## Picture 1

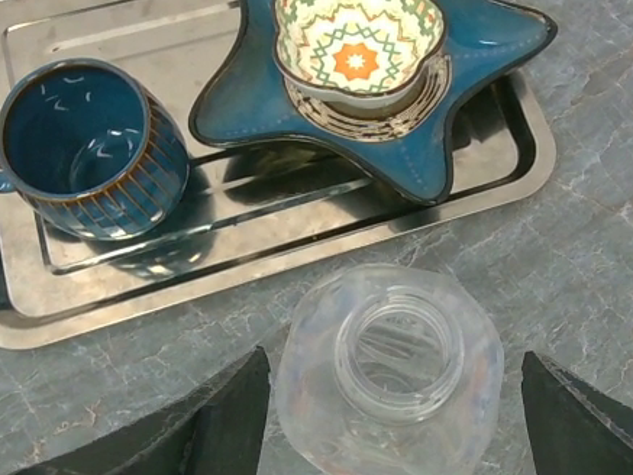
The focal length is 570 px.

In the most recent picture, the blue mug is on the left.
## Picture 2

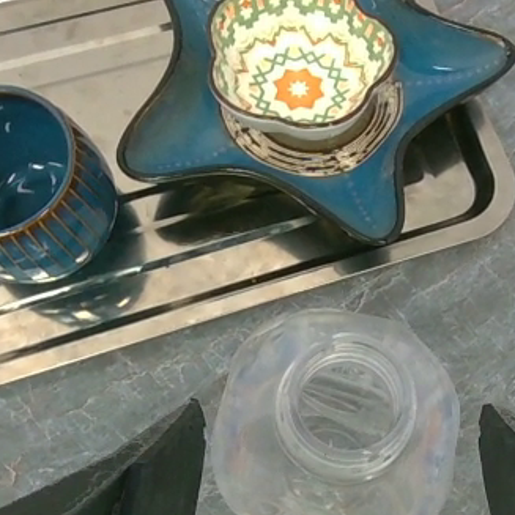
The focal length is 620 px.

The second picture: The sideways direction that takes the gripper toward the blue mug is left.
